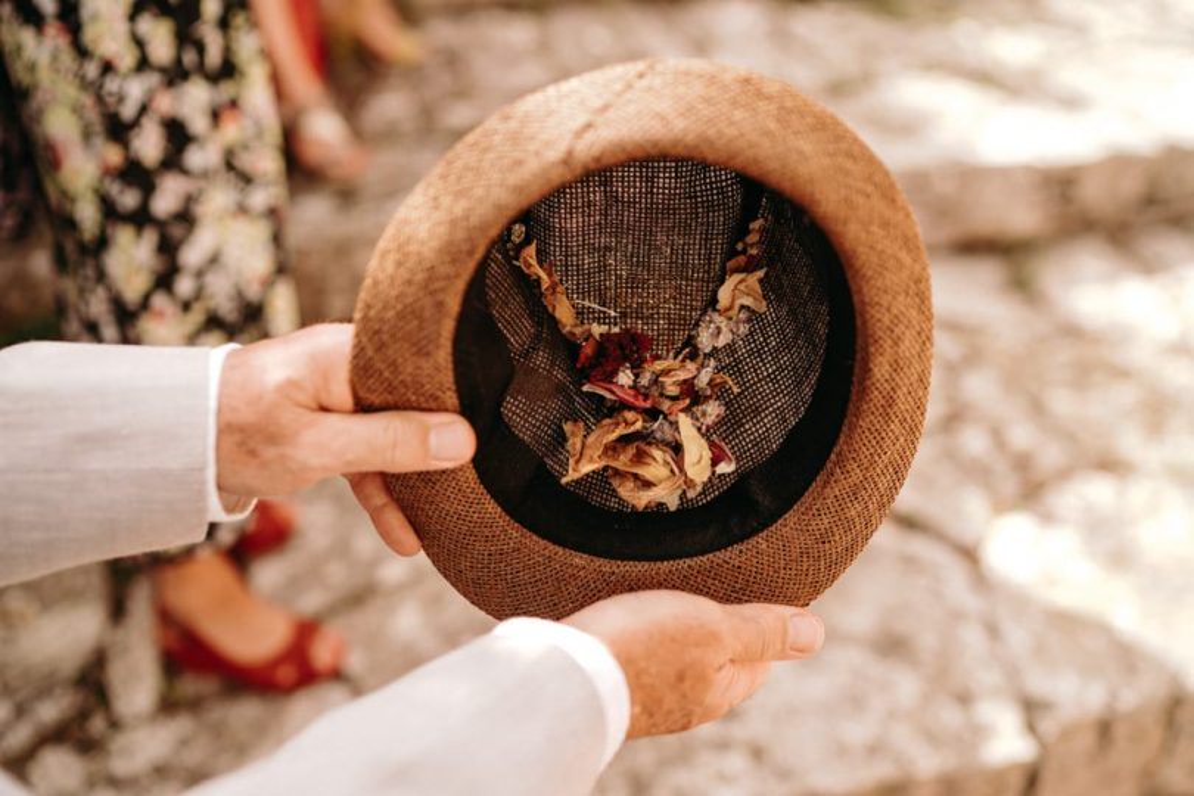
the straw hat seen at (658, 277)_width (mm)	267
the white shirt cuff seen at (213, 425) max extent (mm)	88
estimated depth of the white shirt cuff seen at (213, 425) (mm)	774
